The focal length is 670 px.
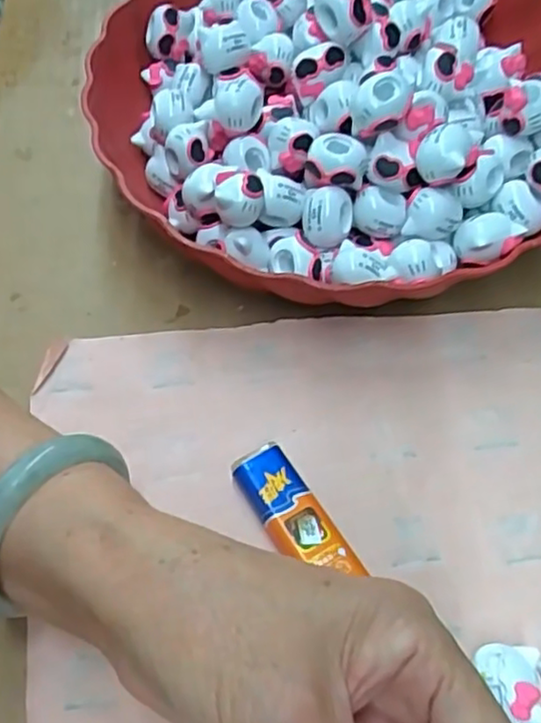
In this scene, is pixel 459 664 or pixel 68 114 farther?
pixel 68 114

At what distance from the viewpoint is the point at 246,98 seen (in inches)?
12.22

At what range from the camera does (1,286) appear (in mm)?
318

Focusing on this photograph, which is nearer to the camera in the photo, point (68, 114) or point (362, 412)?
point (362, 412)

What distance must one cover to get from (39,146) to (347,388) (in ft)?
0.716

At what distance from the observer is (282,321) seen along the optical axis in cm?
31.4

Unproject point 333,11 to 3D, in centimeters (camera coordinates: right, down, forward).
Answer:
(2.7, -15.6, 31.7)

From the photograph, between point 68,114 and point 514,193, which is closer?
point 514,193

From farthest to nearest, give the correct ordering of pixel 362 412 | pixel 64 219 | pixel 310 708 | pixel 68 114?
1. pixel 68 114
2. pixel 64 219
3. pixel 362 412
4. pixel 310 708

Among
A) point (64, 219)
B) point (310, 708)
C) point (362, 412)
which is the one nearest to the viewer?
point (310, 708)

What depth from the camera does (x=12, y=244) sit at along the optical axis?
334 mm

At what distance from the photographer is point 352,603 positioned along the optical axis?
0.173 meters

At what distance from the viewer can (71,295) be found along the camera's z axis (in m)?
0.320

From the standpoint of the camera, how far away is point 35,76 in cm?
39.6

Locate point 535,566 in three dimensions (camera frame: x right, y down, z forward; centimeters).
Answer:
(10.2, 8.0, 26.8)

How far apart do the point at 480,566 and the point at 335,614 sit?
0.117 m

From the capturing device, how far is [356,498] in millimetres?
273

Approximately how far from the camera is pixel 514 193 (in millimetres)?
316

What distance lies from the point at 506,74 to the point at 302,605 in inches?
10.91

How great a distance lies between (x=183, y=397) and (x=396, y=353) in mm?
99

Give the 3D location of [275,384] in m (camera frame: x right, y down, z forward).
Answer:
(0.001, 0.011, 0.300)

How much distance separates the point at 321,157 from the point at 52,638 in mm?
224

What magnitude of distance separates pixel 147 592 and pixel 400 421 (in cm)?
15.6
